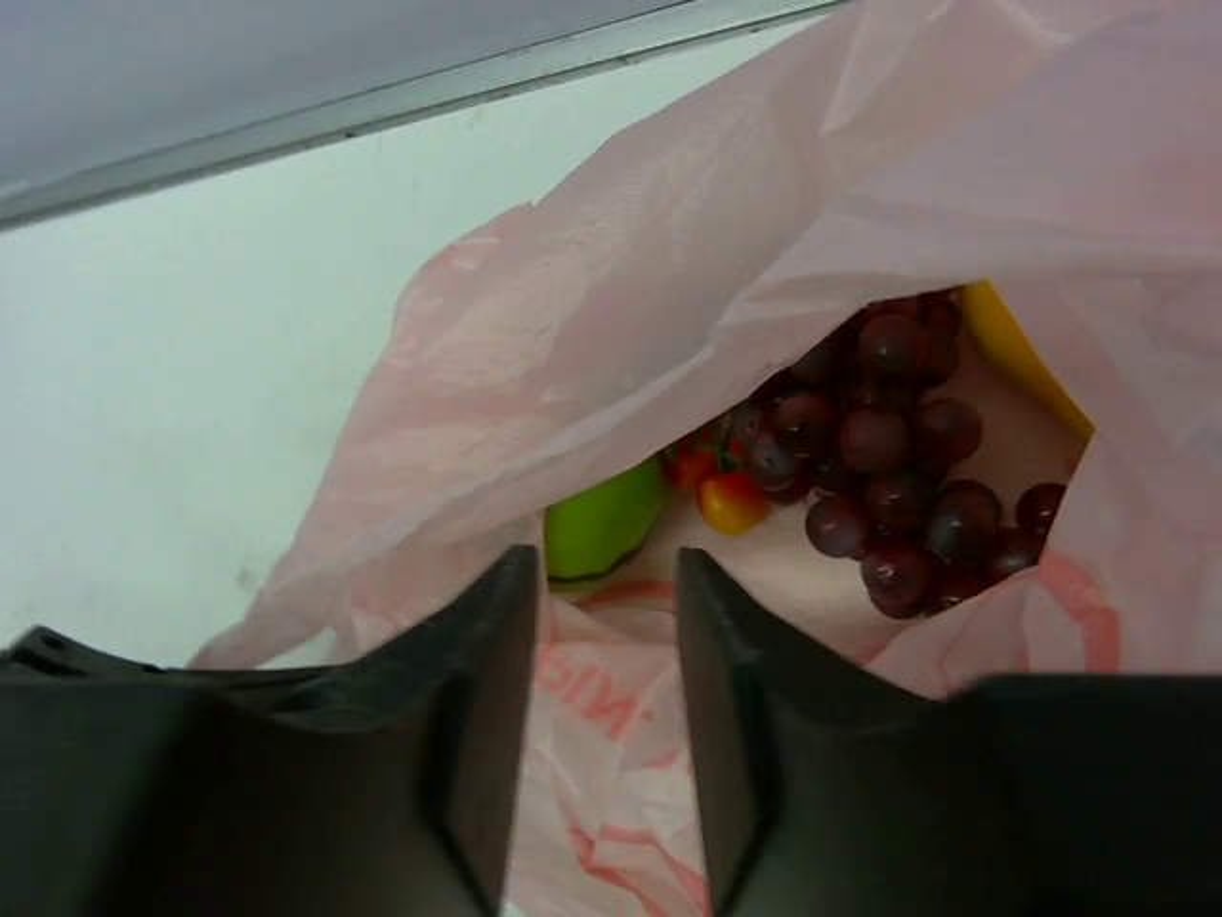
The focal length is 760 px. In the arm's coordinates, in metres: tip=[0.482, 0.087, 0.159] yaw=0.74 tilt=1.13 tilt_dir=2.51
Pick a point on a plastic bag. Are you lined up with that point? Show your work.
Plastic bag: at (604, 358)
Going straight down, the gripper lands at: (769, 595)
Offset right in the image ~ -0.019 m
Offset up in the image ~ 0.059 m
Image right, in the arm's axes = (cos(yaw), sin(yaw)) = (cos(0.74), sin(0.74)) = (0.738, 0.674)
Image up, in the arm's axes = (-sin(yaw), cos(yaw)) = (-0.674, 0.738)
Move = offset right * image right + offset up * image up = -0.019 * (0.738, 0.674) + 0.059 * (-0.674, 0.738) = (-0.054, 0.031) m
Target = tip + move = (0.482, 0.087) + (-0.054, 0.031) = (0.428, 0.118) m
Distance to move = sqrt((-0.054)**2 + 0.031**2) = 0.062 m
Lined up (within 0.02 m)? 0.062 >= 0.02, so no
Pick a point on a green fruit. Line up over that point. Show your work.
Green fruit: at (596, 530)
Going straight down, the gripper lands at: (769, 595)
Offset right in the image ~ -0.044 m
Offset up in the image ~ 0.020 m
Image right, in the arm's axes = (cos(yaw), sin(yaw)) = (cos(0.74), sin(0.74)) = (0.738, 0.674)
Image up, in the arm's axes = (-sin(yaw), cos(yaw)) = (-0.674, 0.738)
Move = offset right * image right + offset up * image up = -0.044 * (0.738, 0.674) + 0.020 * (-0.674, 0.738) = (-0.046, -0.015) m
Target = tip + move = (0.482, 0.087) + (-0.046, -0.015) = (0.436, 0.072) m
Distance to move = sqrt((-0.046)**2 + (-0.015)**2) = 0.048 m
Already lined up (within 0.02 m)? 0.048 >= 0.02, so no
